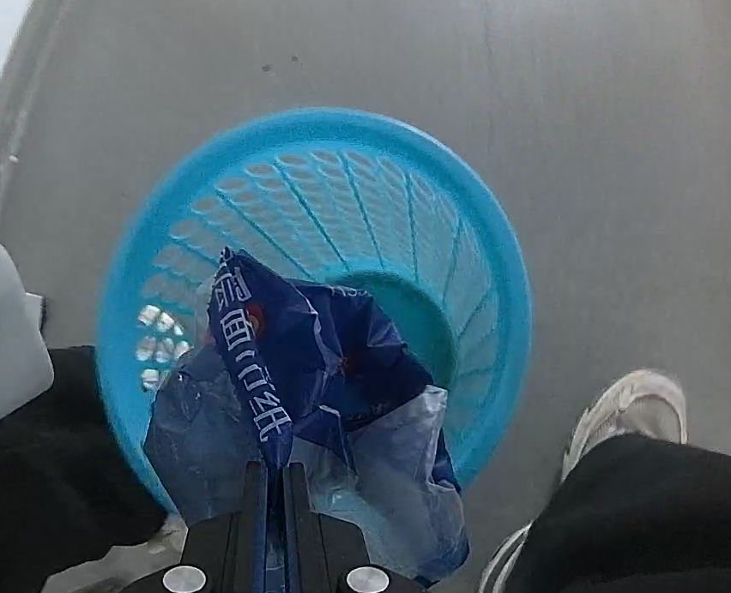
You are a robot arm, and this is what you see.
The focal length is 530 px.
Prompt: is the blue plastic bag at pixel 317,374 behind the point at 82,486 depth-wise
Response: no

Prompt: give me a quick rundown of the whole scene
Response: A gripper is holding a crumpled blue and clear plastic wrapper with white Chinese characters over a light blue mesh-sided basket. The basket sits on a plain grey floor. Dark trouser legs and a light-coloured shoe are visible around it.

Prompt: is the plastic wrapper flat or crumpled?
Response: It's crumpled.

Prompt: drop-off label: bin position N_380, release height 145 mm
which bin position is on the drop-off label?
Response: N_380

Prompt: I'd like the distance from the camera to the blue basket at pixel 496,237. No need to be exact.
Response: approx. 286 mm

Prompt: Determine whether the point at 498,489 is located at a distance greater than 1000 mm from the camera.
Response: no

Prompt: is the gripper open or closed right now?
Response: It's closed, pinching part of the plastic packaging between its jaws.

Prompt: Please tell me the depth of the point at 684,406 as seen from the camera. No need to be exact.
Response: approx. 455 mm

